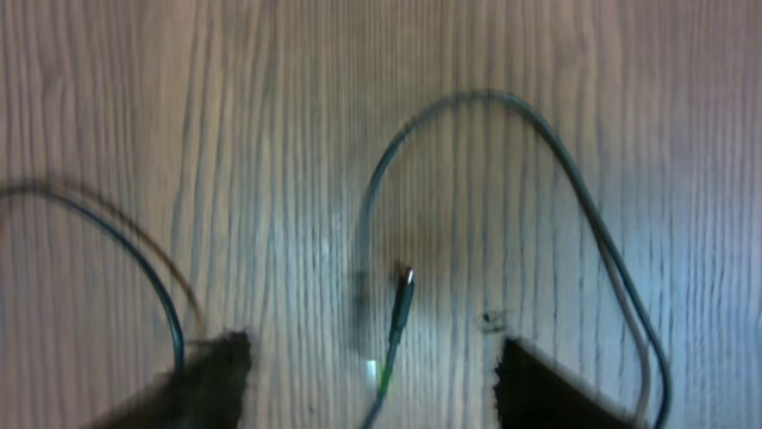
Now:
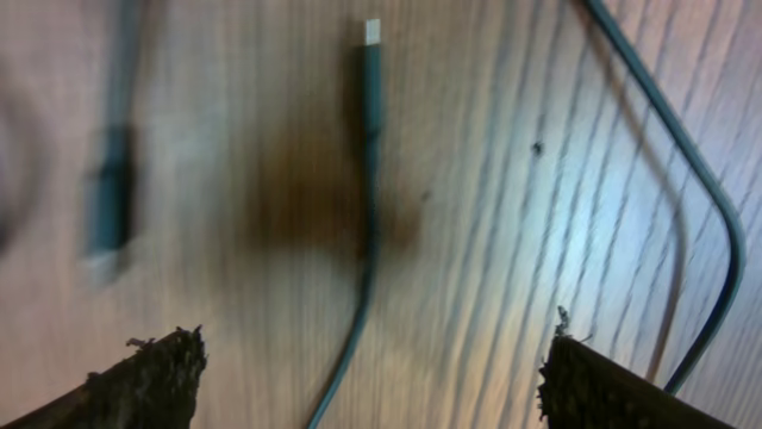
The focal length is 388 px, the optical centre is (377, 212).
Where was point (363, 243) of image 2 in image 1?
[383, 382]
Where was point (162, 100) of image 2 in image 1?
[268, 302]
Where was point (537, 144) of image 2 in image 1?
[485, 314]
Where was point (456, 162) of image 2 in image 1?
[436, 328]
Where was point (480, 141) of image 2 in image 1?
[449, 315]
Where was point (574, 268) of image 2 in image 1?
hidden
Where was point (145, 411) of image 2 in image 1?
on the gripper
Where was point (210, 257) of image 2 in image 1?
[291, 392]
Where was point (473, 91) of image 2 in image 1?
[440, 286]
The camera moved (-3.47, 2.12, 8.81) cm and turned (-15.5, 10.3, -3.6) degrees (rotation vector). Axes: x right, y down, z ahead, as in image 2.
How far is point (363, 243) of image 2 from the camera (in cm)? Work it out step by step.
Match in image 1: (383, 382)
Lens distortion: small
Corrected for the turn = (383, 382) rotated by (15.5, -10.3, 3.6) degrees = (308, 267)
Disparity in x = 308 - 363 = -55 px
Pixels from centre = 308 - 377 = -69 px
Depth = (focal length * move right - pixels from centre * move ahead) / disparity = (388 * (-3.47) - (-69) * 8.81) / (-55) = (-1346.36 - (-607.89)) / (-55) = -738.47 / (-55) = 13.4 cm
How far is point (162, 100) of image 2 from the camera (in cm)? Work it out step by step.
Match in image 1: (268, 302)
Lens distortion: small
Corrected for the turn = (268, 302) rotated by (15.5, -10.3, 3.6) degrees = (189, 188)
Disparity in y = 188 - 100 = 88 px
Pixels from centre = 188 - 212 = -24 px
Depth = (focal length * move down - pixels from centre * move ahead) / disparity = (388 * 2.12 - (-24) * 8.81) / 88 = (822.56 - (-211.44)) / 88 = 1034 / 88 = 11.8 cm
